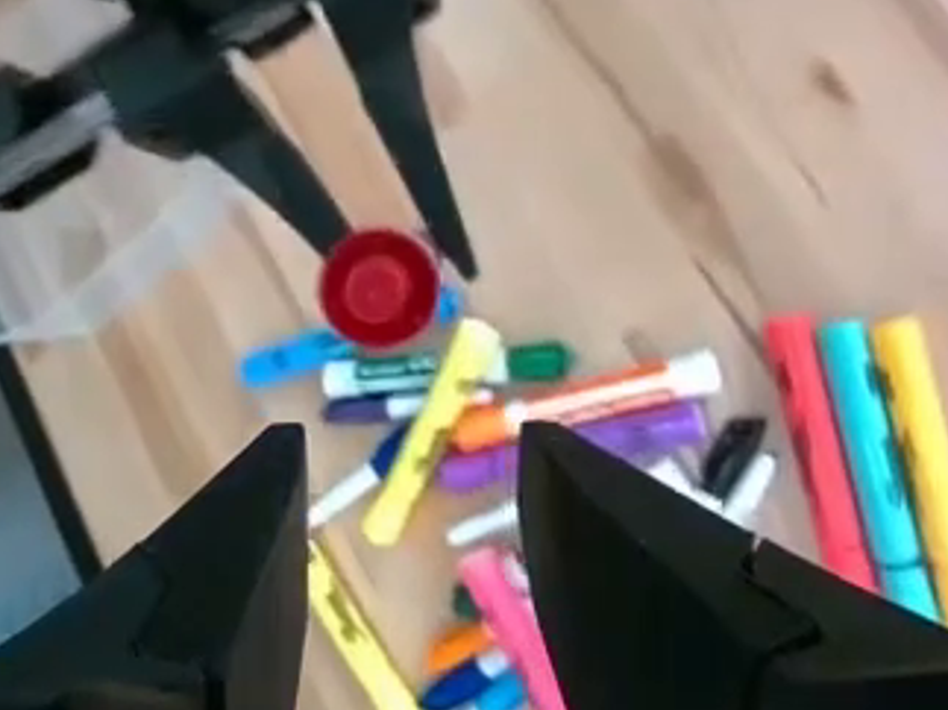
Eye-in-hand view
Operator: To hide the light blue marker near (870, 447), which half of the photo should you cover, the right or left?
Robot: right
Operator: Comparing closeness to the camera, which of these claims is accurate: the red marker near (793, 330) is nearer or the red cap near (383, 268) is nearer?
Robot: the red cap is nearer
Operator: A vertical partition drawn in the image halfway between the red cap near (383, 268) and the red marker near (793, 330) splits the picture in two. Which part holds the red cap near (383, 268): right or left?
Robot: left
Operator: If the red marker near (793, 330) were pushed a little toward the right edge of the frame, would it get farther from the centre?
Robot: yes
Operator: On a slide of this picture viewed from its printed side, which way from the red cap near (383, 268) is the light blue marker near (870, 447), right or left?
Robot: right
